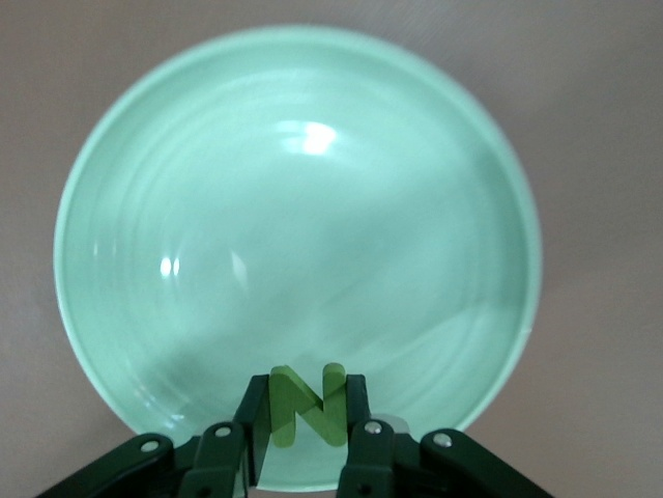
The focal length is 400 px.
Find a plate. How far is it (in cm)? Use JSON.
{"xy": [300, 229], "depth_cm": 18.2}
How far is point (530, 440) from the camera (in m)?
0.216
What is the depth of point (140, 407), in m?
0.181
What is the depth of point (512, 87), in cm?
17.2
